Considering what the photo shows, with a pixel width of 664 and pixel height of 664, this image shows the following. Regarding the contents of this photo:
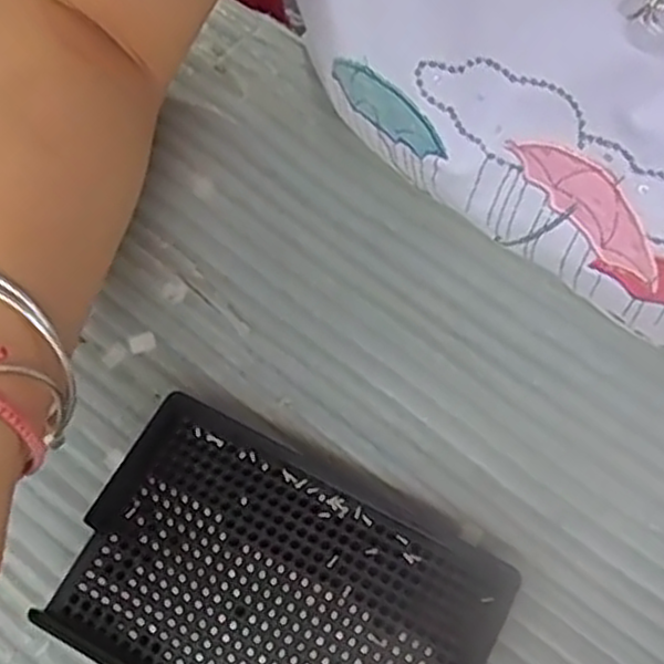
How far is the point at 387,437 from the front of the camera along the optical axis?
31.2 cm

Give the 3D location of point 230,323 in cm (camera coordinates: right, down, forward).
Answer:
(-4.1, -0.3, 33.4)

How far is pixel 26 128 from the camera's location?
275 millimetres

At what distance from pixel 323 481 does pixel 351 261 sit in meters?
0.10

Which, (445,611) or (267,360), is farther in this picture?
(267,360)

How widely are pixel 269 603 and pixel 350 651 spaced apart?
1.24 inches

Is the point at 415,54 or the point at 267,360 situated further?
the point at 267,360

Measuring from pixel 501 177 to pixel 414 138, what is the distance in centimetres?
2.9

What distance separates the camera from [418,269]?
34.7 cm

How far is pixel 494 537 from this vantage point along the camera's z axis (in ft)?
0.97

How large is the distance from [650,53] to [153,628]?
0.23 meters

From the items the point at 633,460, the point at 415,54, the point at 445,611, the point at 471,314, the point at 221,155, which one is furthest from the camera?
the point at 221,155

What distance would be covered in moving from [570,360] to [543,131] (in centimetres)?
11.8

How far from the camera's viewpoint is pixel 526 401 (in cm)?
31.7

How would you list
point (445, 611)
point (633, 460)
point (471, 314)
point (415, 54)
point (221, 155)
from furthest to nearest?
point (221, 155) > point (471, 314) > point (633, 460) > point (445, 611) > point (415, 54)

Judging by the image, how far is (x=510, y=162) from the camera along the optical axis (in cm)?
24.2

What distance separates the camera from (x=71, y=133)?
293 mm

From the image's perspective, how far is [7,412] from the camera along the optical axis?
8.76 inches

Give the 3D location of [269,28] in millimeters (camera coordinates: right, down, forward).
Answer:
(-29, -141, 395)

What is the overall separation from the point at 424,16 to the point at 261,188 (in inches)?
5.90

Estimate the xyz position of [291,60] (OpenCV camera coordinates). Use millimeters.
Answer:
(-18, -124, 389)

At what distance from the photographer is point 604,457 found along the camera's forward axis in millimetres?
305

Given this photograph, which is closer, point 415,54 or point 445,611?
point 415,54
